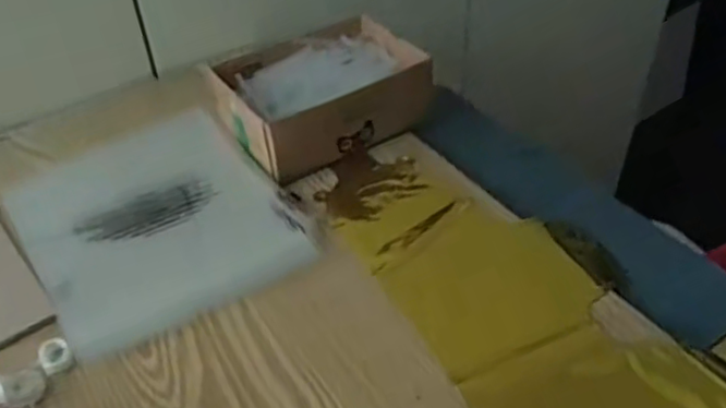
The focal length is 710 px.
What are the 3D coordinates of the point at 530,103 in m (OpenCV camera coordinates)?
(0.238, -0.143, 1.013)

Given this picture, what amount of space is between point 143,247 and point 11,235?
11.8 centimetres

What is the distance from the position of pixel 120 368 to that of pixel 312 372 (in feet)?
0.463

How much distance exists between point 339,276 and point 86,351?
19.9cm

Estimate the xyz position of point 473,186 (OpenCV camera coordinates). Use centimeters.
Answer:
(10.1, -1.6, 64.5)

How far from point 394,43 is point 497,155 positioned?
0.160 m

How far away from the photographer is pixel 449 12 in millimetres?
1012

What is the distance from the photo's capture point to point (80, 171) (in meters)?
0.657

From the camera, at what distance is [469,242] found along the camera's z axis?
51.1 cm

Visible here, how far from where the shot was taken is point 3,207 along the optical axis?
0.624 m

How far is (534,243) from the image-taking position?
528 millimetres

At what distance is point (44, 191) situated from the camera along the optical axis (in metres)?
0.639

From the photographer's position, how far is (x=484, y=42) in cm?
102.2

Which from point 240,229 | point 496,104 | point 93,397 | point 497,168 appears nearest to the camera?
point 93,397

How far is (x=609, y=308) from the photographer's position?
1.783 feet

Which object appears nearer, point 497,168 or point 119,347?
point 119,347

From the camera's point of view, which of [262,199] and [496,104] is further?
[496,104]

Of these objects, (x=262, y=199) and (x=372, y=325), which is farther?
(x=262, y=199)

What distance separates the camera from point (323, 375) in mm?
500

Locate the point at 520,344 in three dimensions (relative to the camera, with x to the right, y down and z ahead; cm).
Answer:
(11.0, 9.8, 49.2)

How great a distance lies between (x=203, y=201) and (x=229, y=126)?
9.4 cm

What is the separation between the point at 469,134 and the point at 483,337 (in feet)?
0.974

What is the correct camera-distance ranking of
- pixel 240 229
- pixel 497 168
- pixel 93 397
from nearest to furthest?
1. pixel 93 397
2. pixel 240 229
3. pixel 497 168
